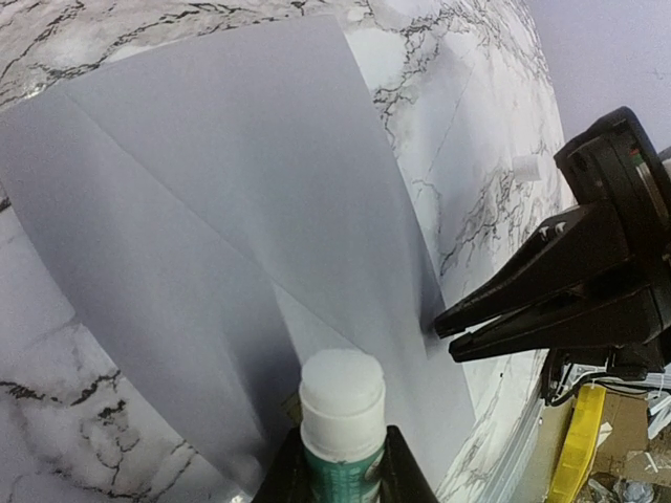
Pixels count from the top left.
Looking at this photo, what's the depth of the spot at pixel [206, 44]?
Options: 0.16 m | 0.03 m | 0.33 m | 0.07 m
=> 0.07 m
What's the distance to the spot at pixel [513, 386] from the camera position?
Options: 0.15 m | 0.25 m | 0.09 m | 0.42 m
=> 0.25 m
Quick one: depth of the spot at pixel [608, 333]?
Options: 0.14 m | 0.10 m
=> 0.10 m
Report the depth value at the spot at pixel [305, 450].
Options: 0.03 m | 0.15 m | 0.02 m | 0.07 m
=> 0.07 m
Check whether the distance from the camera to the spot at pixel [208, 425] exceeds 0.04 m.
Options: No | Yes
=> Yes
